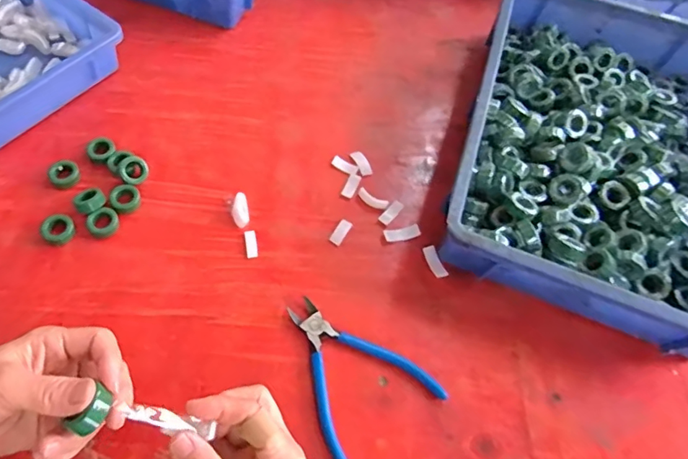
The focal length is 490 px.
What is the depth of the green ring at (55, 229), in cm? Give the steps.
Endpoints: (39, 230), (75, 230)
Physical size ≈ 3.7 cm
Apparent size = 75 − 39 = 36 px
Distance = focal length × physical size / apparent size = 490 × 3.7 / 36 = 50.4 cm
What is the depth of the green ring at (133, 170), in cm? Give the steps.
Endpoints: (117, 171), (149, 171)
Physical size ≈ 3.4 cm
Apparent size = 149 − 117 = 32 px
Distance = focal length × physical size / apparent size = 490 × 3.4 / 32 = 52.1 cm
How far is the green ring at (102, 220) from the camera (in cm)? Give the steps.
Endpoints: (85, 222), (119, 222)
Physical size ≈ 3.5 cm
Apparent size = 119 − 85 = 34 px
Distance = focal length × physical size / apparent size = 490 × 3.5 / 34 = 50.4 cm
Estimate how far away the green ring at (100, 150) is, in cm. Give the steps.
Endpoints: (85, 150), (115, 150)
Physical size ≈ 3.4 cm
Apparent size = 115 − 85 = 30 px
Distance = focal length × physical size / apparent size = 490 × 3.4 / 30 = 55.5 cm
